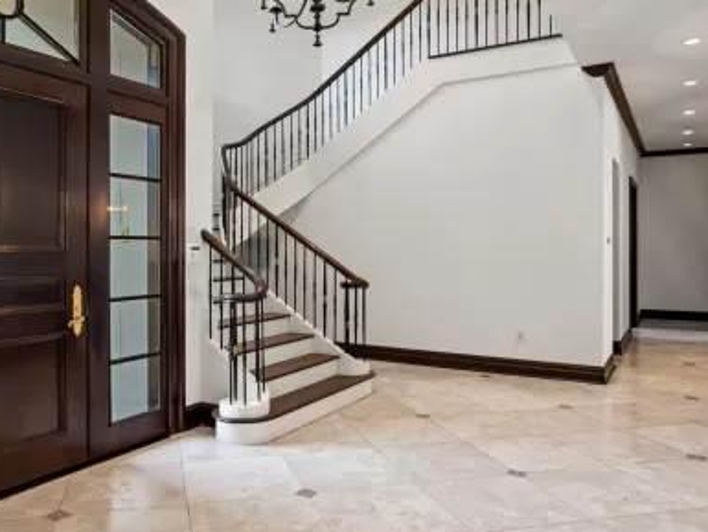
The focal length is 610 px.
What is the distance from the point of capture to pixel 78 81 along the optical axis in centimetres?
345

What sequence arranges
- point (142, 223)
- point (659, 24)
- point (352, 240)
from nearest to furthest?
point (142, 223), point (659, 24), point (352, 240)

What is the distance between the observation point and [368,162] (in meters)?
7.14

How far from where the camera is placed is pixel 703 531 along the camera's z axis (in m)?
3.08

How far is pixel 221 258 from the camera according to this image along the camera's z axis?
4666 millimetres

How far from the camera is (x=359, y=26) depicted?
955 centimetres

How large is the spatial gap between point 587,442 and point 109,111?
383cm

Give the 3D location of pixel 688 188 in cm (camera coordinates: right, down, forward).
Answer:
(569, -136, 1112)

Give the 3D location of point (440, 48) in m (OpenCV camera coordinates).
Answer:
(1.07, -2.77, 7.83)

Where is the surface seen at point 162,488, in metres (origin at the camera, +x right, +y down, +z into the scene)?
(-1.06, 1.22, 3.35)

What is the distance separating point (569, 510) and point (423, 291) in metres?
3.80

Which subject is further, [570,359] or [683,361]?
[683,361]

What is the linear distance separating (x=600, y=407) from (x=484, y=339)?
153 cm

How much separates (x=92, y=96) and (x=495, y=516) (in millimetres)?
3215

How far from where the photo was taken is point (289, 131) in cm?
843

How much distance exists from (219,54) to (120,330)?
637 cm

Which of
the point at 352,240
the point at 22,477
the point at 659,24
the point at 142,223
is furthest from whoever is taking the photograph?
the point at 352,240

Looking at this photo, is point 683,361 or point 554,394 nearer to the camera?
point 554,394

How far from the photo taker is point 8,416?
123 inches

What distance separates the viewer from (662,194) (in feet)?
36.9

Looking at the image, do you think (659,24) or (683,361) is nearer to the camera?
(659,24)

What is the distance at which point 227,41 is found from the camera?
910 cm

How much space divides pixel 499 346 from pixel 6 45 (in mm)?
5262
